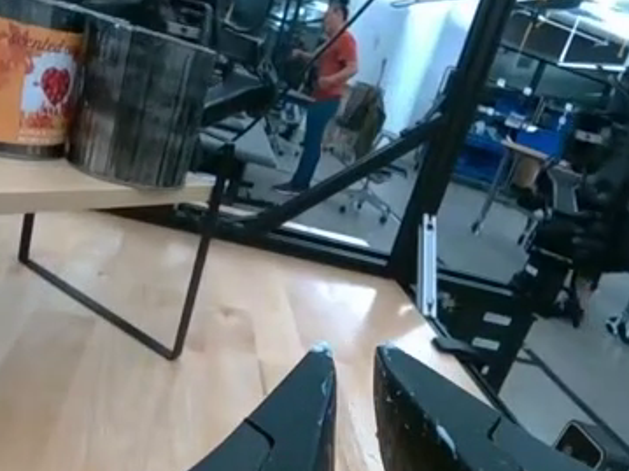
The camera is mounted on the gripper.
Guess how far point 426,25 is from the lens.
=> 478.9 cm.
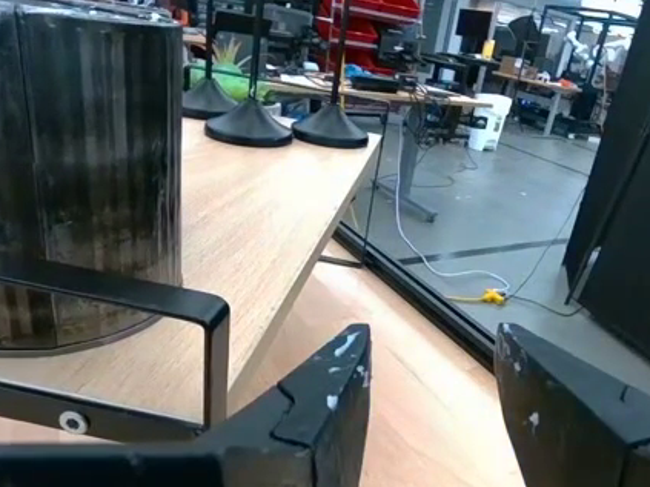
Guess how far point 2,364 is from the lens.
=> 14.4 cm.
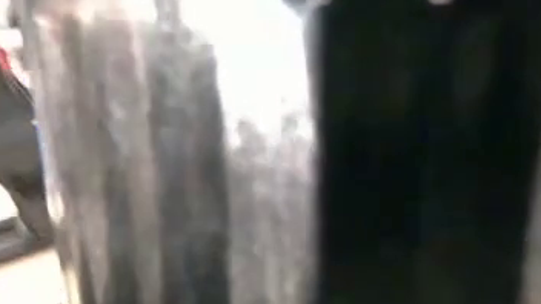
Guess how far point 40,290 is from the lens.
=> 48.4 cm.
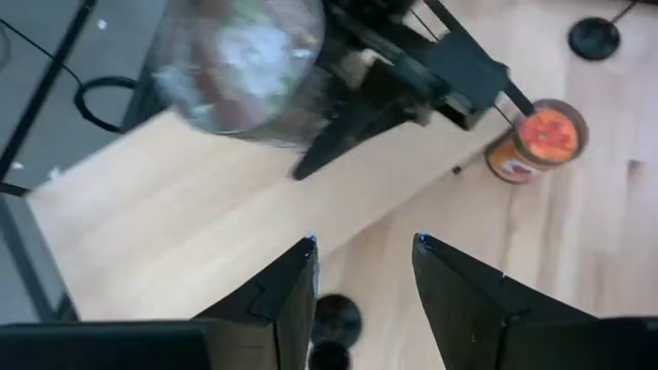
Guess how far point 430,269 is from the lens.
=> 9.0 cm.
